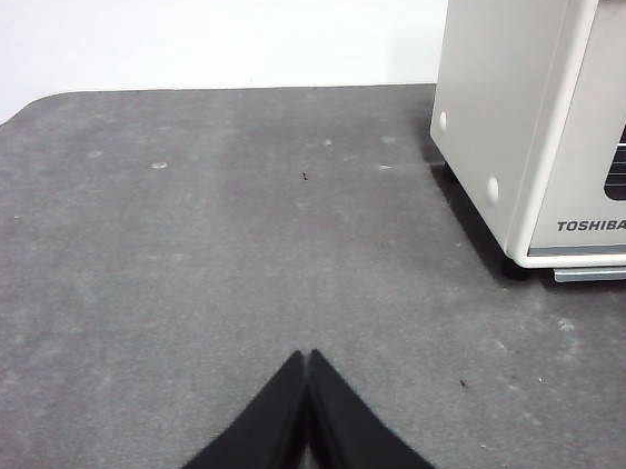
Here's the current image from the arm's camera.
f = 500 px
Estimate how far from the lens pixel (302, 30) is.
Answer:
26.5 inches
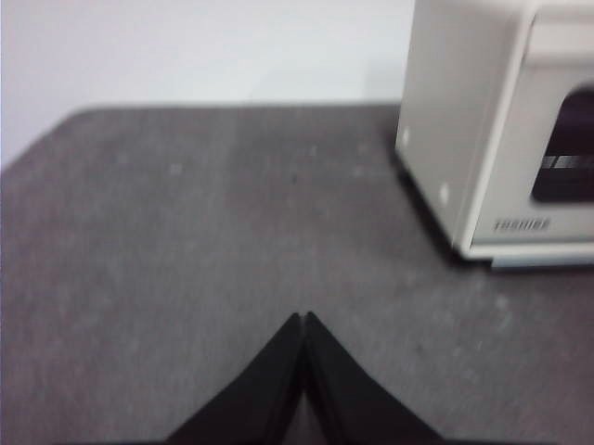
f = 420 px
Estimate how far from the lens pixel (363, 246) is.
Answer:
14.9 inches
